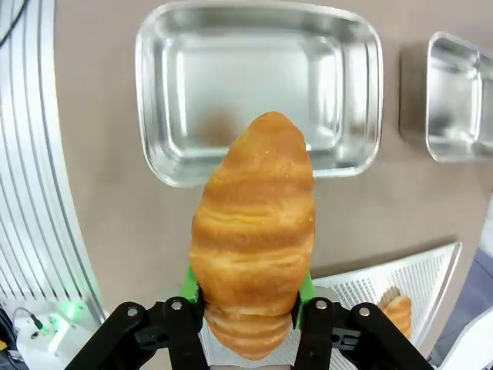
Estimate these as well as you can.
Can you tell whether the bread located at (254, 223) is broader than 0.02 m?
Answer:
yes
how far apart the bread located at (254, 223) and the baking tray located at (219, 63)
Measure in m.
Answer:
0.170 m
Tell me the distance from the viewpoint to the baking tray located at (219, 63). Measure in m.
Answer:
0.221 m
